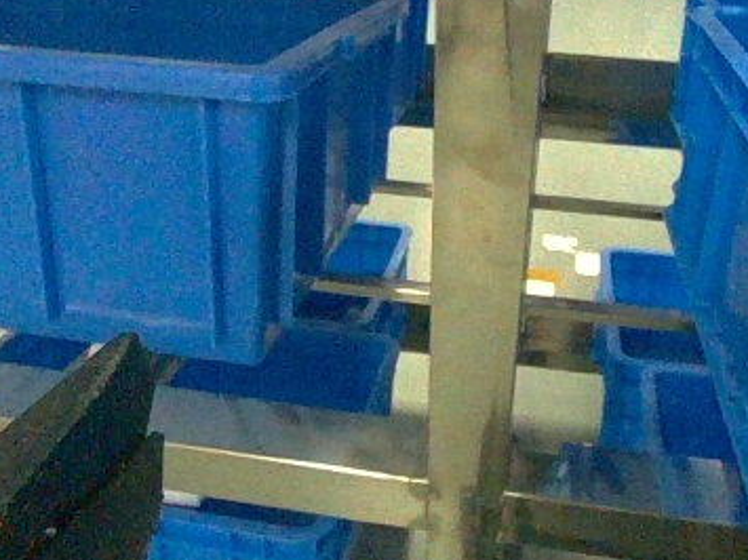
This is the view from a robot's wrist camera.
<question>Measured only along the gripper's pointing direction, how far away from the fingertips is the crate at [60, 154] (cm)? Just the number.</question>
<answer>31.7</answer>
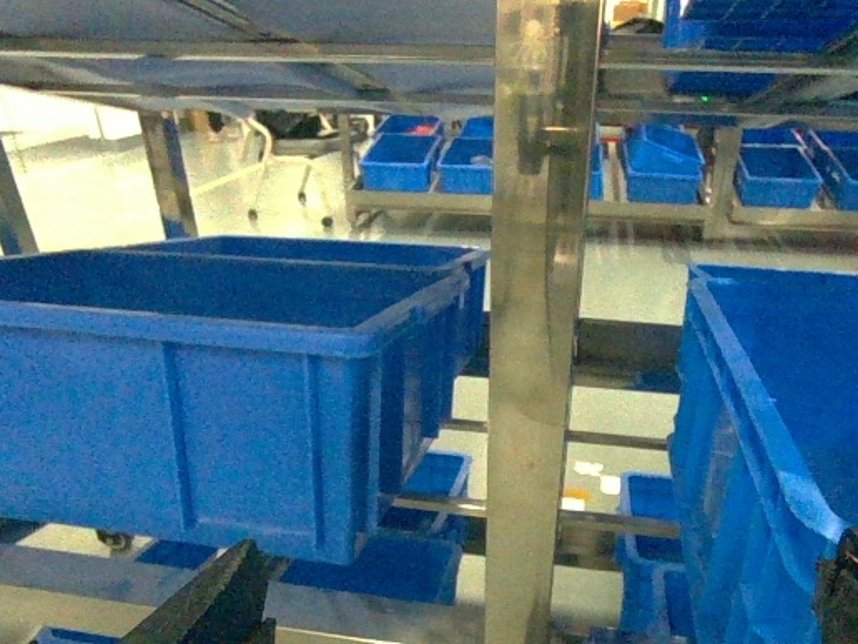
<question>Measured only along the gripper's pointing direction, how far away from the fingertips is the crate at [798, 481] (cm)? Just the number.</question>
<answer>14.5</answer>
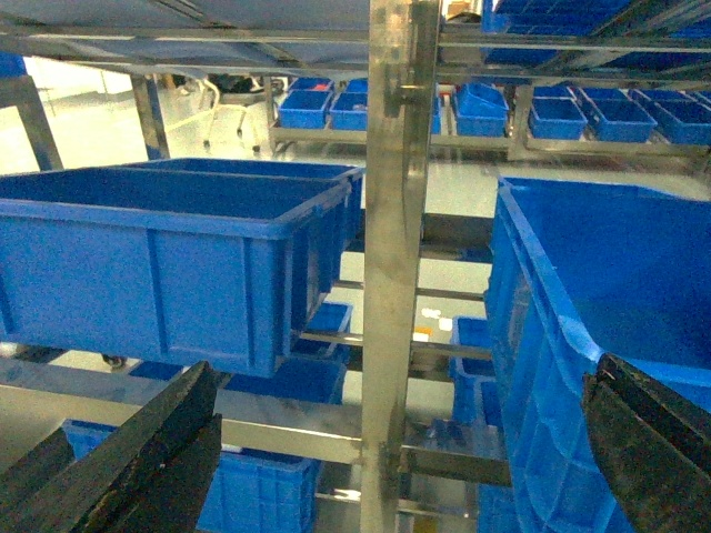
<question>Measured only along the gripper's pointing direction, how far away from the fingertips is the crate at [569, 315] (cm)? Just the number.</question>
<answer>15.6</answer>
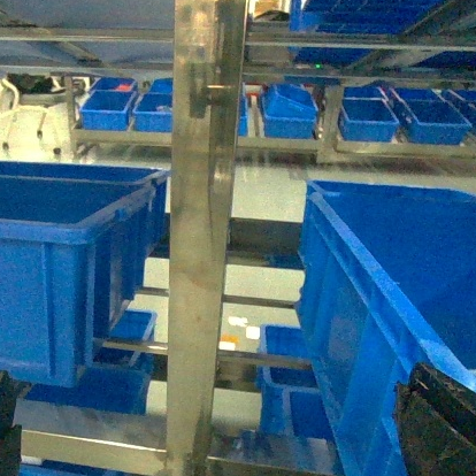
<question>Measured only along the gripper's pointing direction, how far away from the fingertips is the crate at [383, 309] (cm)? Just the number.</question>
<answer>19.7</answer>
